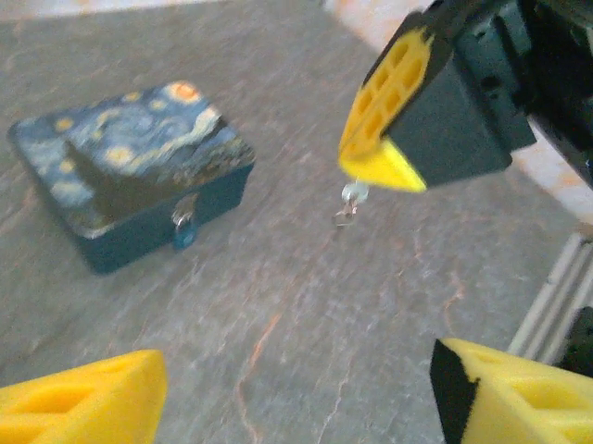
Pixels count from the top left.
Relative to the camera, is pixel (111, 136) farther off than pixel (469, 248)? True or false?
false
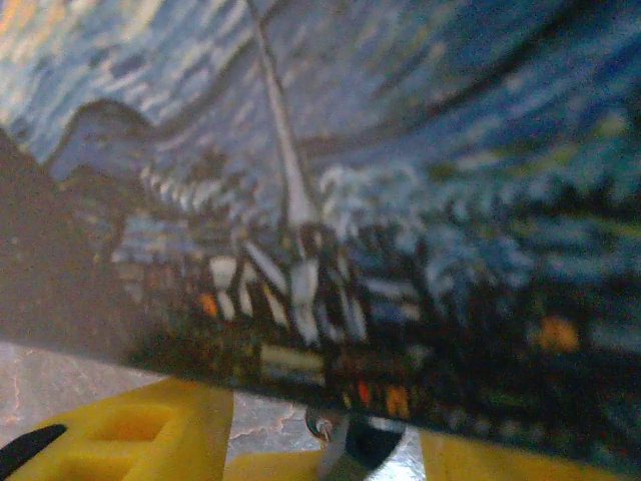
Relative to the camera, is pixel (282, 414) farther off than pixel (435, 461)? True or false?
true
